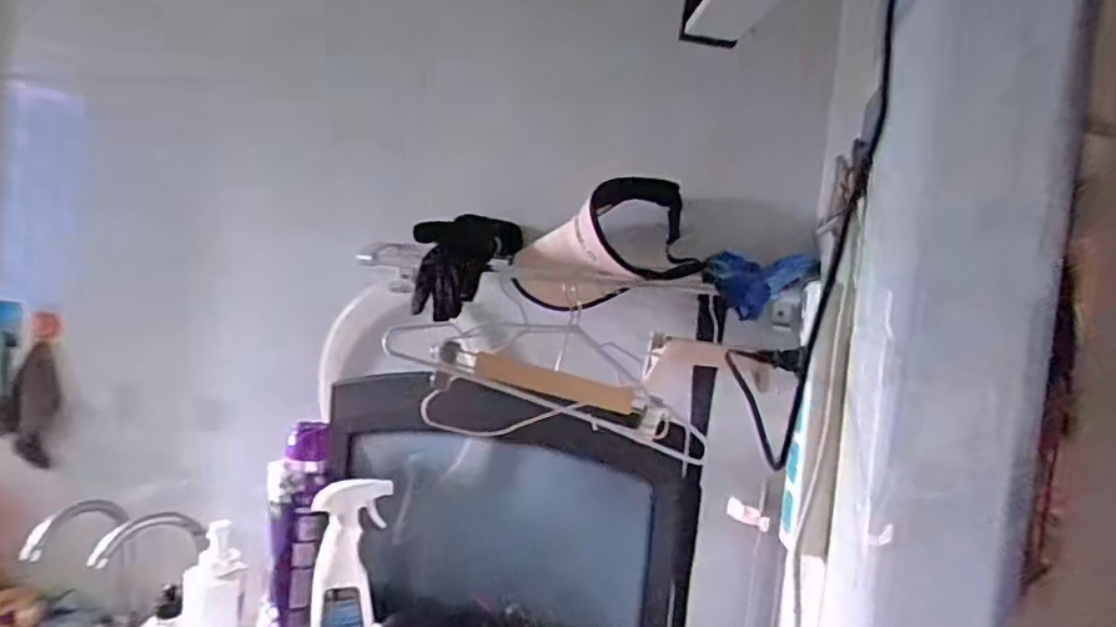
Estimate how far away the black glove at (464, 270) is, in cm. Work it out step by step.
Edge pixels: (413, 237), (524, 237)
Real size ≈ 15.1 cm
Apparent size = 524 - 413 = 111 px
Focal length ≈ 700 px
Depth = focal length × real size / apparent size = 700 × 15.1 / 111 = 95.2 cm
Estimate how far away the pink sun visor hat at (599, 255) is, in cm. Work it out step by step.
Edge pixels: (512, 263), (682, 210)
Real size ≈ 23.4 cm
Apparent size = √((682 - 512)² + (263 - 210)²) = 178 px
Depth = focal length × real size / apparent size = 700 × 23.4 / 178 = 92.0 cm
